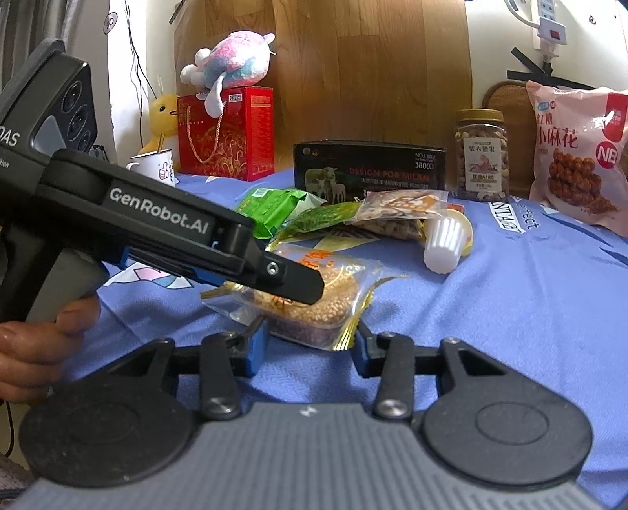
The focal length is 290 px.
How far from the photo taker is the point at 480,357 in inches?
2.83

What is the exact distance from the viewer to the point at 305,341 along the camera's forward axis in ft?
0.480

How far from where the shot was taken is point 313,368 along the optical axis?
14.8cm

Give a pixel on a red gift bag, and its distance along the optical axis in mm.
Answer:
(226,133), 551 mm

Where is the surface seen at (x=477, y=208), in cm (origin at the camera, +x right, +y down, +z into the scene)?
(24.6, -6.2, 36.4)

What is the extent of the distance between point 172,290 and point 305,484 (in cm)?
21.5

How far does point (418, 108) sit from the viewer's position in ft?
1.609

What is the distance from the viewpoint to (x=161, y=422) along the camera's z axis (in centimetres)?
4.7

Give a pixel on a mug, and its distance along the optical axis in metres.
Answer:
(157,167), 0.499 metres

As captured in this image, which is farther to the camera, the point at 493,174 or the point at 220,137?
the point at 220,137

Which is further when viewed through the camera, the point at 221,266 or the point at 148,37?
the point at 148,37

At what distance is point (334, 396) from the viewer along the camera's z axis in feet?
0.431

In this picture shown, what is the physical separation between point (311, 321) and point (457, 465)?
4.31 inches

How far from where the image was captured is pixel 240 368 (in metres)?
0.090

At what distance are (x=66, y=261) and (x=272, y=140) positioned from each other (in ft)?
1.879

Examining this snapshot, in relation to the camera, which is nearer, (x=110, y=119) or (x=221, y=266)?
(x=221, y=266)

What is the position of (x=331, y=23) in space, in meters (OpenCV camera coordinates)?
(0.054, -0.474, 0.468)

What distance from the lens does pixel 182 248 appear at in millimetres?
81

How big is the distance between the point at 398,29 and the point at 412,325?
55.0 centimetres
